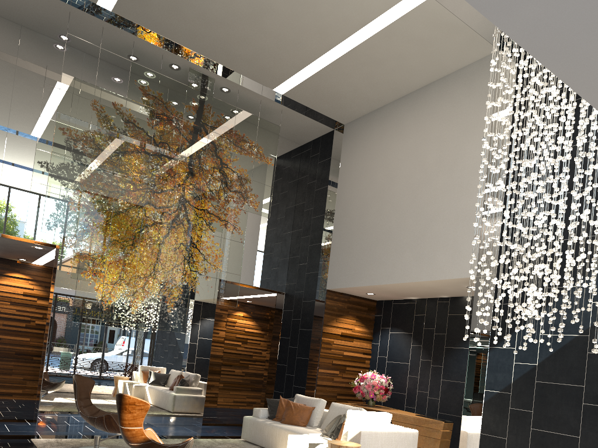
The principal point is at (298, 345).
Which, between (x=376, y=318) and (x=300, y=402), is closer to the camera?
(x=300, y=402)

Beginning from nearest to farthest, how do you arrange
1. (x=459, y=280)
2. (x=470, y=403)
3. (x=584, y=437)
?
(x=584, y=437), (x=470, y=403), (x=459, y=280)

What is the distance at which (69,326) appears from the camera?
8.07 m

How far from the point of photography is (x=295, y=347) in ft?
32.7

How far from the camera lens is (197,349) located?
9372mm

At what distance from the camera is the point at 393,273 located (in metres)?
8.02

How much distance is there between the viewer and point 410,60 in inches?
289

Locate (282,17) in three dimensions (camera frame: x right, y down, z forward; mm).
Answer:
(-222, -4369, 6707)

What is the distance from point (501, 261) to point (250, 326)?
9.35 m

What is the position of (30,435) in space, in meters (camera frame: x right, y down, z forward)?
(-3.65, 1.23, 6.83)

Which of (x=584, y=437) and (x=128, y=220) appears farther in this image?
(x=128, y=220)

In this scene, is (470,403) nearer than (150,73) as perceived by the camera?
Yes

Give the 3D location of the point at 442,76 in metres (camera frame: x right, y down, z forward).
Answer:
(2.17, -4.07, 7.61)

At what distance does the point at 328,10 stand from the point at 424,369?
5660 millimetres

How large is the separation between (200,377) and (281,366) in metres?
1.72

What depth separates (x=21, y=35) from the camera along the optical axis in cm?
753

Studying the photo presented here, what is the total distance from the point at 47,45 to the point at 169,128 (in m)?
2.18

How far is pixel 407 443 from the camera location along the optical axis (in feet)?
21.2

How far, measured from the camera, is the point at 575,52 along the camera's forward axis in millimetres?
2092

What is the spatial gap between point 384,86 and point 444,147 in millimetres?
1575

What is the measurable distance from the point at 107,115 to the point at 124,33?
48.9 inches

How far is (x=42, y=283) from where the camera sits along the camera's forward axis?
10.4 meters

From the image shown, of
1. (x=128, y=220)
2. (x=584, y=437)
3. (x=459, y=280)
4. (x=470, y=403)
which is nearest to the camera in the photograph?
(x=584, y=437)
